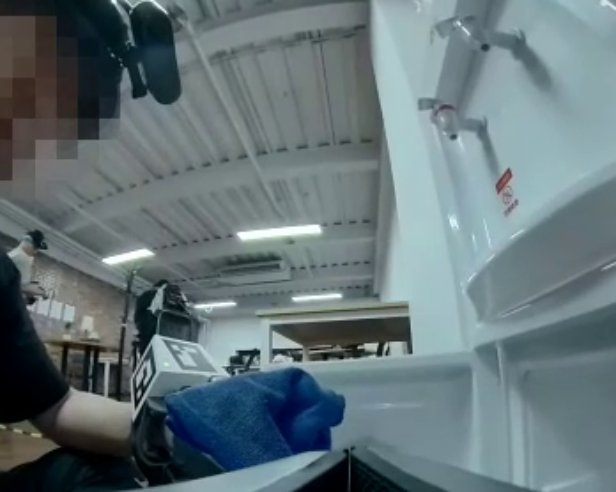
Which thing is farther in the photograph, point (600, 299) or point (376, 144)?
point (376, 144)

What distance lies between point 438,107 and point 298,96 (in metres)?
2.791

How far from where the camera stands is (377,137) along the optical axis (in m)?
3.100

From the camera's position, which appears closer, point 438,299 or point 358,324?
point 438,299

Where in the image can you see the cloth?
(254,416)

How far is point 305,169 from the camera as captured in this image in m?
3.245

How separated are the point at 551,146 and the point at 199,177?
381.6 cm

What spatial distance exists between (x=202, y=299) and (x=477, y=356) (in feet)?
17.701

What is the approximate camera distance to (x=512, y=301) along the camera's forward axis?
16.9 cm

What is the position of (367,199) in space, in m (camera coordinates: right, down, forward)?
(0.843, -0.700, 3.924)

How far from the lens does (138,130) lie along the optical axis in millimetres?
2959

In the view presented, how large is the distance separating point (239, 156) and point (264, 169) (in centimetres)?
39.4

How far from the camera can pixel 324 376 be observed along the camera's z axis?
32.9 centimetres

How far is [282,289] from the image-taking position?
4882 millimetres

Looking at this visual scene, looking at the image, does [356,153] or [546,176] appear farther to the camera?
[356,153]

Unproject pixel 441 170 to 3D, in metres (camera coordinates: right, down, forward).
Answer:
(0.189, -0.118, 0.370)

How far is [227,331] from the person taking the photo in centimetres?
482.3

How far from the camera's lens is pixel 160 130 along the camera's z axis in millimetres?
2999
